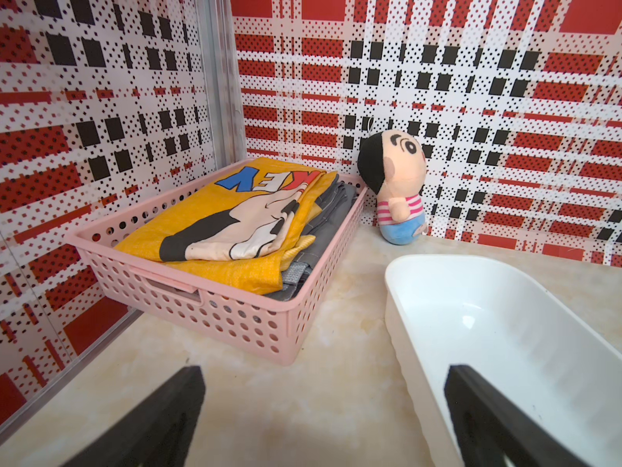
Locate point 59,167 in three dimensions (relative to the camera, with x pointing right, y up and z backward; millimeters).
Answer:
(-239, 59, -261)

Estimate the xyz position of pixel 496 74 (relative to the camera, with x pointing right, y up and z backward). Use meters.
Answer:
(0.284, 0.227, -0.383)

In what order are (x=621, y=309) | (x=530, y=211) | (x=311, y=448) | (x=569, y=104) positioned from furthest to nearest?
(x=530, y=211) → (x=569, y=104) → (x=621, y=309) → (x=311, y=448)

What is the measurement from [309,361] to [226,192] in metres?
0.248

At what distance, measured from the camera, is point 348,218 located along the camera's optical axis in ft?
1.085

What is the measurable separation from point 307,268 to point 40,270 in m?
0.254

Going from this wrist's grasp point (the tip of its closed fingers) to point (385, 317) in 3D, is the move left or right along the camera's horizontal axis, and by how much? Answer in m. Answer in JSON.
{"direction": "right", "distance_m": 0.079}

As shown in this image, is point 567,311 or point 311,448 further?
point 567,311

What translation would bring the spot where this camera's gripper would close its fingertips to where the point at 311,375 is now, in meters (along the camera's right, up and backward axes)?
(-0.003, -0.073, -0.148)

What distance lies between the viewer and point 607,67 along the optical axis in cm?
34.6

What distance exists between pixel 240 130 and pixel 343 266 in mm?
324

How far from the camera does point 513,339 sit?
27.9 cm

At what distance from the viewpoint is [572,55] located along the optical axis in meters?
0.350

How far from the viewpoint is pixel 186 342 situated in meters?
0.272

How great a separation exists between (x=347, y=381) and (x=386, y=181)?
25.7 centimetres

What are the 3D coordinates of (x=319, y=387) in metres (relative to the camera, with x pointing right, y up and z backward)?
(0.009, -0.128, -0.235)

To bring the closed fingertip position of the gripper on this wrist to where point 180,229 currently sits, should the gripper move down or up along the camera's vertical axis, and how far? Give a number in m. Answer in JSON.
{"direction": "up", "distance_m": 0.054}

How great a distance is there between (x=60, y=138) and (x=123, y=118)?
75mm

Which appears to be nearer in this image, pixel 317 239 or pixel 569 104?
pixel 317 239

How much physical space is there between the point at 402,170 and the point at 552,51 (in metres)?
0.267

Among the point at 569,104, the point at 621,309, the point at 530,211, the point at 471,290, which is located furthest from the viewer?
the point at 530,211

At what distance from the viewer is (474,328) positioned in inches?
11.70

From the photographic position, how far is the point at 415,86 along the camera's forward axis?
41.6 centimetres

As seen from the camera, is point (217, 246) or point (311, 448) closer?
point (311, 448)

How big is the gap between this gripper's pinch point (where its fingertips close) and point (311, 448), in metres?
0.142

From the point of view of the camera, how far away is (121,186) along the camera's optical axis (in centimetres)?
32.8

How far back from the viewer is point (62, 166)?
0.863 feet
